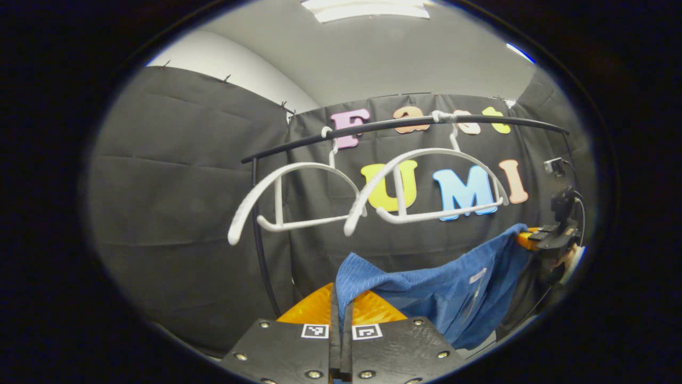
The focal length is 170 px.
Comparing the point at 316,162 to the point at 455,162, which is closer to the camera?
the point at 455,162

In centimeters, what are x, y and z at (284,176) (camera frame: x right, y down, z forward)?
(-36.1, -12.8, 105.1)

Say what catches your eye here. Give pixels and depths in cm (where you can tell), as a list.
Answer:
- black horizontal rail [395,124]: 27.0 cm
- blue ribbed fabric garment [437,295]

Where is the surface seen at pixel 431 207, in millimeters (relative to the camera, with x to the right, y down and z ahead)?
(469, 82, 787)

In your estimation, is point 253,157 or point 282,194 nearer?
point 253,157

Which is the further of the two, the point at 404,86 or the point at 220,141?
the point at 404,86

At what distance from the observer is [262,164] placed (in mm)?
948

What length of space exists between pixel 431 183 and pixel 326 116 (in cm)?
88.5

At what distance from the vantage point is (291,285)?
89.2 cm

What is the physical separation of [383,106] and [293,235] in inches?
44.43

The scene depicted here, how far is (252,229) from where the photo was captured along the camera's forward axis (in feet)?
2.67

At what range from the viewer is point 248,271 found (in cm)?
71.2

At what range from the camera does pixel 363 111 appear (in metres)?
1.04

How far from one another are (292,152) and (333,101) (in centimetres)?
217.0

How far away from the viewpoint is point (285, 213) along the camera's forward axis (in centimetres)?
98.3

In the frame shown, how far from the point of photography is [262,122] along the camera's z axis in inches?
39.26

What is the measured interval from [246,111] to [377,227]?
1.14m

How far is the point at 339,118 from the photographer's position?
1.08m
